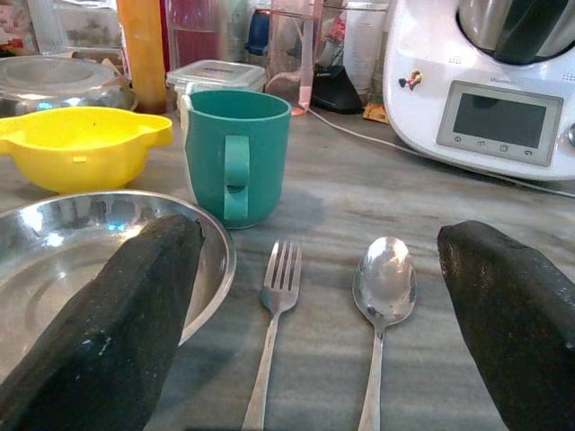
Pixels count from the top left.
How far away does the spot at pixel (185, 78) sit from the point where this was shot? 47.7 cm.
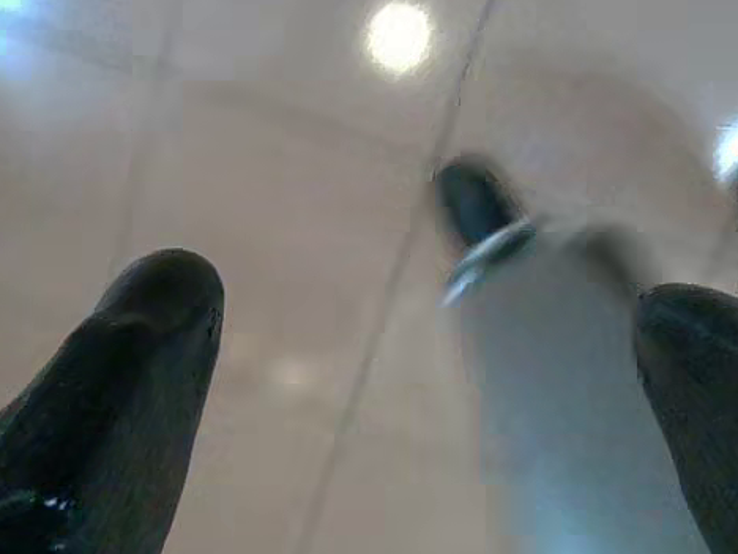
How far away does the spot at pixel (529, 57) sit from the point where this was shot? 59.4 cm.
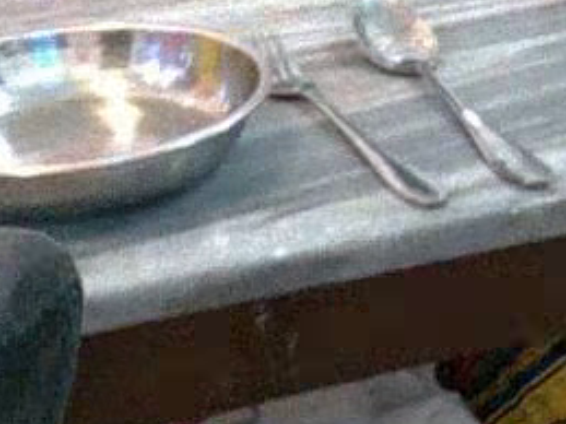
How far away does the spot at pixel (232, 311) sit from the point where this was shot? 31.7 cm.
